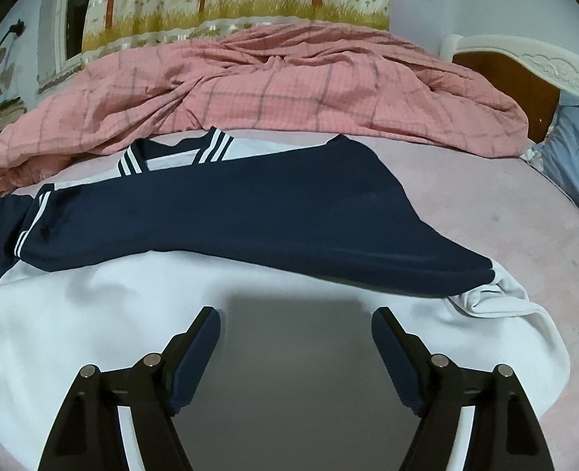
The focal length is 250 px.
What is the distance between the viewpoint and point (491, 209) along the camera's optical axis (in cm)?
26.1

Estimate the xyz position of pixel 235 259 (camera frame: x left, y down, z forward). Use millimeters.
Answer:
(33, 15, 147)

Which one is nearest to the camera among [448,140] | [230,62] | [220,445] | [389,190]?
[220,445]

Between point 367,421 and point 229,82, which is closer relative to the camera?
point 367,421

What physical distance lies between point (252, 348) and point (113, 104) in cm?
53.5

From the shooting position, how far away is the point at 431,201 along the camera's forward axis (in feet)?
0.865

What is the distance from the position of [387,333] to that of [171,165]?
0.333 meters

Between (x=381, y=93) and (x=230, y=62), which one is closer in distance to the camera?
(x=381, y=93)

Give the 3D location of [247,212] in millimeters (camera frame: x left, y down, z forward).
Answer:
(36, -20, 208)

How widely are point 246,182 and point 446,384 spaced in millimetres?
232

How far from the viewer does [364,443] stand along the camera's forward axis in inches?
3.16

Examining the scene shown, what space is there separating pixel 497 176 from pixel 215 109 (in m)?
0.579

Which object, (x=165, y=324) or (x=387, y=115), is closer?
(x=165, y=324)

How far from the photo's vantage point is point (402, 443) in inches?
3.08

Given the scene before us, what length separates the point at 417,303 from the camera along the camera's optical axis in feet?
0.455

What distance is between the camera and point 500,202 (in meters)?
0.279

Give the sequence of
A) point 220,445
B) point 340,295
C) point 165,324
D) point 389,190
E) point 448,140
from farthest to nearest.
point 448,140, point 389,190, point 340,295, point 165,324, point 220,445

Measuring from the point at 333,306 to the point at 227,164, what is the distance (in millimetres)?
206

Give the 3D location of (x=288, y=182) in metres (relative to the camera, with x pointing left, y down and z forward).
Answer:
(0.001, -0.053, 0.243)

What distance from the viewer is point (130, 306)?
12.0 cm

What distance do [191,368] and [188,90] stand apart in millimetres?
528

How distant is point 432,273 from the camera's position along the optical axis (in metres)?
0.132

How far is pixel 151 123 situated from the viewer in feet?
1.328
